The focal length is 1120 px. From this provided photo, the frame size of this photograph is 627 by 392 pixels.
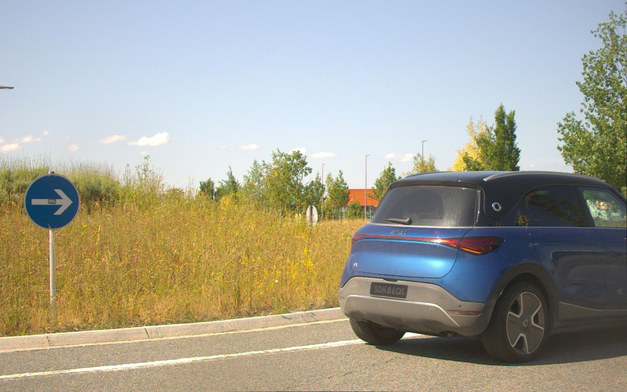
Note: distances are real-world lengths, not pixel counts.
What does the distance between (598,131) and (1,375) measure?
143 feet

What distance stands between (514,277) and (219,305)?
4.37 meters

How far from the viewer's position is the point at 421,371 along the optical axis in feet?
29.7

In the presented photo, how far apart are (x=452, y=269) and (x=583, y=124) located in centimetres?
4451

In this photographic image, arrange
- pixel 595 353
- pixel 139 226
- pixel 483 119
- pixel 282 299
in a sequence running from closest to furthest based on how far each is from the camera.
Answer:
1. pixel 595 353
2. pixel 282 299
3. pixel 139 226
4. pixel 483 119

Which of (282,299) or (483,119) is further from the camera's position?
(483,119)

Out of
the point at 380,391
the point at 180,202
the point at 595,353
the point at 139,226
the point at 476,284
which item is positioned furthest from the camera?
the point at 180,202

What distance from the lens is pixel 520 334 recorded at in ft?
29.9

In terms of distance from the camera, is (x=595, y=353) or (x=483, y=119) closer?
(x=595, y=353)

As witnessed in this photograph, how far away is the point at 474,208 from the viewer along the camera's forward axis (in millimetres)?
9277

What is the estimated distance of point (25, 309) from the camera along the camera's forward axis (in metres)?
11.2

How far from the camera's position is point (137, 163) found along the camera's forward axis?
24027mm

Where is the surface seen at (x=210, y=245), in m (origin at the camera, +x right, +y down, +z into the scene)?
(-1.47, 0.77, 16.31)

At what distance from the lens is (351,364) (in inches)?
371

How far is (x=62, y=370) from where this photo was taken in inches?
364

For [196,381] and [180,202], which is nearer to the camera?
[196,381]

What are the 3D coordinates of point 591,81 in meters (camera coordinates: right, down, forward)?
(13.26, -5.20, 52.99)

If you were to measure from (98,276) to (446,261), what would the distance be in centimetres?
601

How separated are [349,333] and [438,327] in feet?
4.69

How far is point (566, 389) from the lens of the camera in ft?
26.8

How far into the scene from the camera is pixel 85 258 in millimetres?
14340

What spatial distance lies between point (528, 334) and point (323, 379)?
5.95 ft

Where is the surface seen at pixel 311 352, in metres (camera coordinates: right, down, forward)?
(0.00, 1.45, 10.14)
